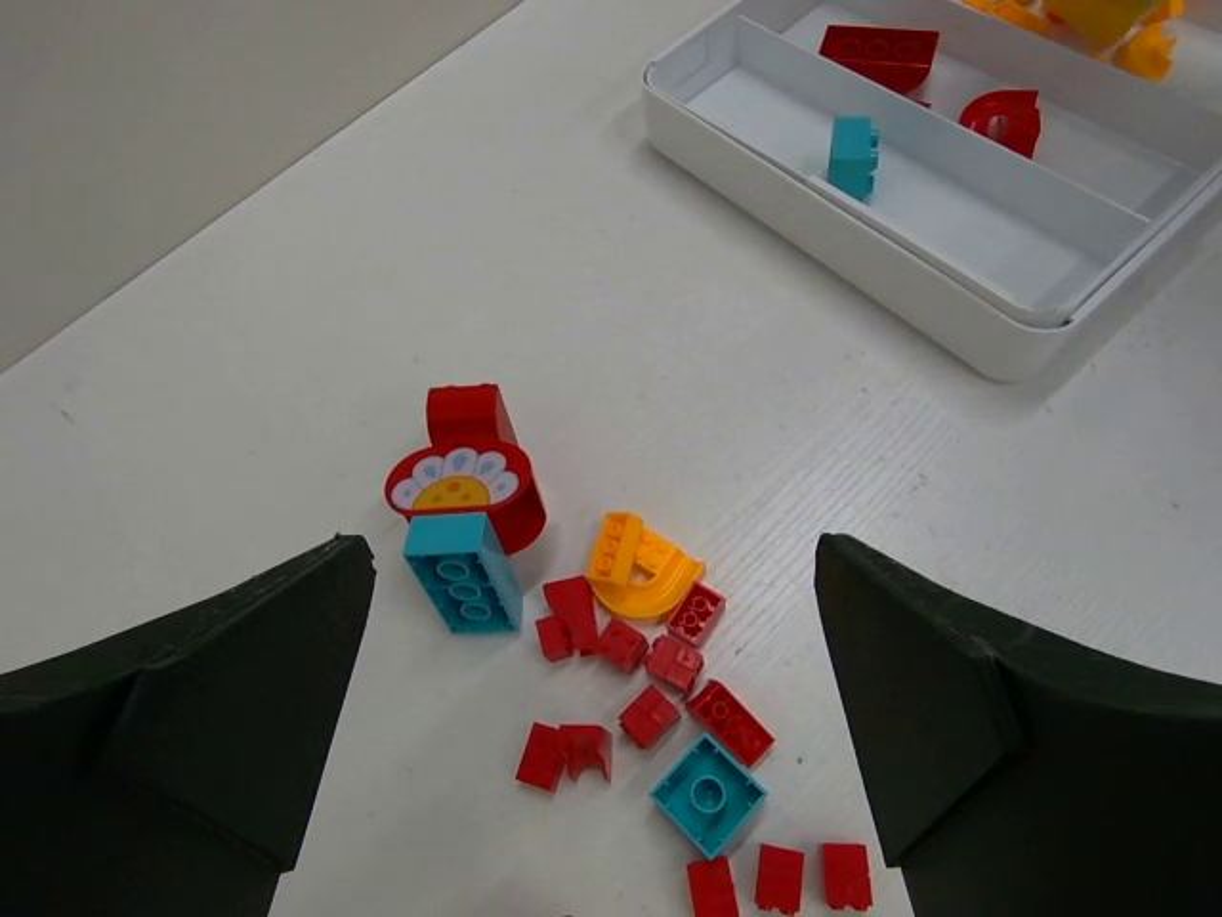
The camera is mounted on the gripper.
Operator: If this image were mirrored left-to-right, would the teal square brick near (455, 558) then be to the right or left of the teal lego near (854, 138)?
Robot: right
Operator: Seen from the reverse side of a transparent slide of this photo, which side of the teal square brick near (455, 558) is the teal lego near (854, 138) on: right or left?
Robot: left
